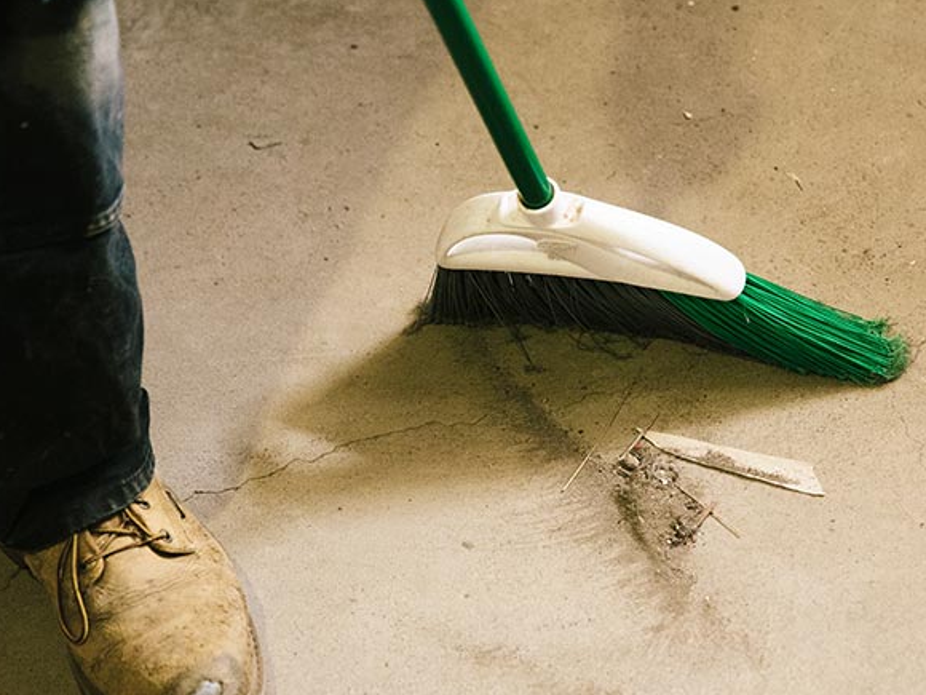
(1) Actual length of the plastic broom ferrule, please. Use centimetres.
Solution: 20
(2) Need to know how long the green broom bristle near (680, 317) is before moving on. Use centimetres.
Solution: 33
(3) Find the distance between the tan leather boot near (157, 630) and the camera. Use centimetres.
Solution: 108
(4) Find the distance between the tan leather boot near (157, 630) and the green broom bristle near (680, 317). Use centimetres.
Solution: 42
